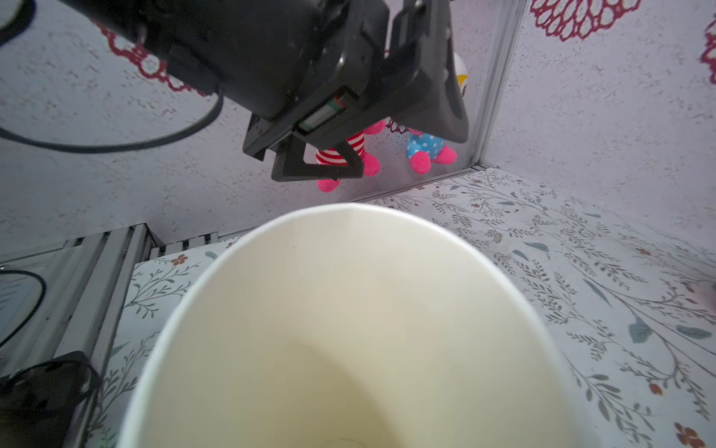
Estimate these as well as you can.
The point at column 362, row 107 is 197 millimeters above the table.
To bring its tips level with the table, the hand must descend 124 millimeters.
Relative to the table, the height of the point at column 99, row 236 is 0 millimeters.
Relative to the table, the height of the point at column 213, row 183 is 44 millimeters.
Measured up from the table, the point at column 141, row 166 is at 83 millimeters.
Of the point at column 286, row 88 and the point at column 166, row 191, the point at column 286, row 88 is higher.
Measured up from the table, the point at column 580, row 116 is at 125 millimeters.
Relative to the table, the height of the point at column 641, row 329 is 0 millimeters.
